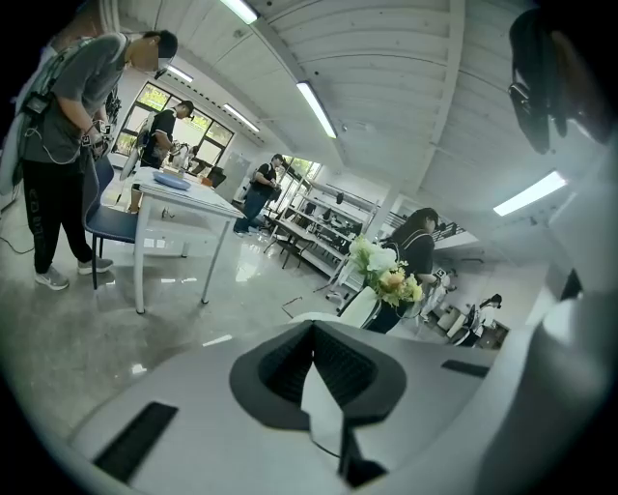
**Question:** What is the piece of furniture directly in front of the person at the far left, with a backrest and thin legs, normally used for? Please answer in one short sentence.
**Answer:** It is normally used for sitting on.

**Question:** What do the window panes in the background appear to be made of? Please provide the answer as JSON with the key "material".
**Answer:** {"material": "glass"}

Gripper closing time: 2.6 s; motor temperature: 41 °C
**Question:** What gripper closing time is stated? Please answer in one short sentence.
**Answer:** The stated gripper closing time is 2.6 s.

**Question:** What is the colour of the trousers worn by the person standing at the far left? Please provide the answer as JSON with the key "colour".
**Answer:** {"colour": "black"}

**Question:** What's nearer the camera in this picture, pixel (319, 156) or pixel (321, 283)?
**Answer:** pixel (321, 283)

